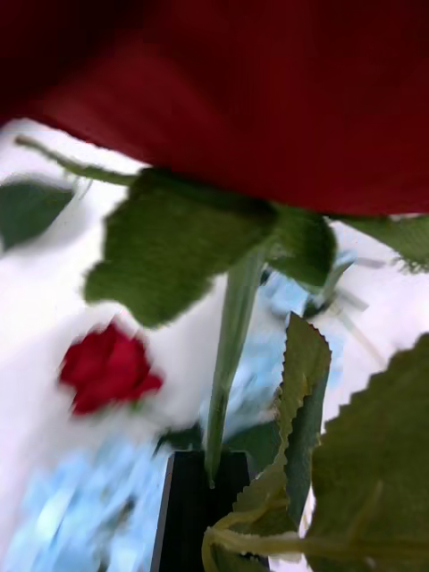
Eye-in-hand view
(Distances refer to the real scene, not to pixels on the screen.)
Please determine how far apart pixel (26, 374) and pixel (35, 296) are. Around 3.0 inches
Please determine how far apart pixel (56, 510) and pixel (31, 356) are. Around 5.3 inches
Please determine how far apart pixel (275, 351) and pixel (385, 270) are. Around 15.6 inches
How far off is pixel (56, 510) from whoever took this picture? Around 11.5 inches
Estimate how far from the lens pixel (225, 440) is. Around 13.2 inches
